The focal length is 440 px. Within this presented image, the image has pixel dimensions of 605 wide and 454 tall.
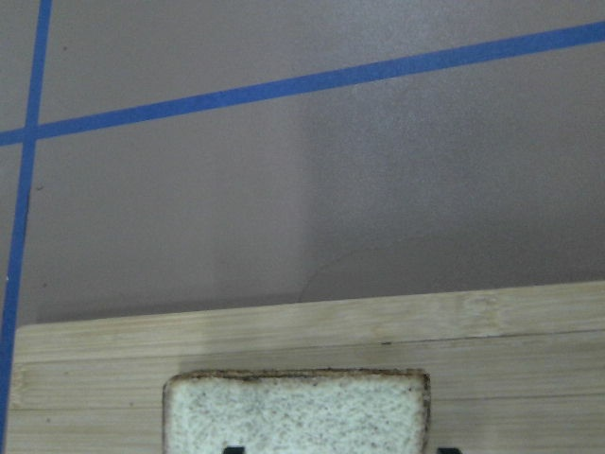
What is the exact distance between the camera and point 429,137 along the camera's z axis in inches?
8.57

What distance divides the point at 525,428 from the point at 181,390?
0.449ft

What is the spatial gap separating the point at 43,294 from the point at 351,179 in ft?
0.620

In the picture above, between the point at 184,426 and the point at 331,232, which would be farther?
the point at 331,232

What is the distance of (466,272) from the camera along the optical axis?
20.0 cm

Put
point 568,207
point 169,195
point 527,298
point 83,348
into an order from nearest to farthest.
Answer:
point 527,298, point 568,207, point 83,348, point 169,195

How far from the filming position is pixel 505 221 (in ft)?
0.660

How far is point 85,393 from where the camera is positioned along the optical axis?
0.214m

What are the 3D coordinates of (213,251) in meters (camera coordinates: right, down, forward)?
(-0.048, 0.014, 0.233)

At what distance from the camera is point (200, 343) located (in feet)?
0.672

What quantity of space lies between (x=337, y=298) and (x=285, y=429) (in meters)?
0.065

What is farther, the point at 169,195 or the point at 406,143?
the point at 169,195

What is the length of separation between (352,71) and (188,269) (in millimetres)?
138

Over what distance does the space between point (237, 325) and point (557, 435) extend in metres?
0.135

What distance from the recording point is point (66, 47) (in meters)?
0.290

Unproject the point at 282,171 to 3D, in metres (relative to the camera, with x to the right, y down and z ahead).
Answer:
(-0.011, -0.029, 0.233)

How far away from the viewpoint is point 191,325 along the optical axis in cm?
20.8

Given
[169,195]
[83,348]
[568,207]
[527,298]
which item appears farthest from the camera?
[169,195]

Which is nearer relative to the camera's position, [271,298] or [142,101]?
[271,298]

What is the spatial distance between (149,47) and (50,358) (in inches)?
7.44

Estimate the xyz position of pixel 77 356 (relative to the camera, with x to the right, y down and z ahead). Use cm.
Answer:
(-11.4, 6.6, 22.0)

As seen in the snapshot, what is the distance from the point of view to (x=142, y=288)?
9.41 inches

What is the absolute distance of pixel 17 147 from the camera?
0.283 metres
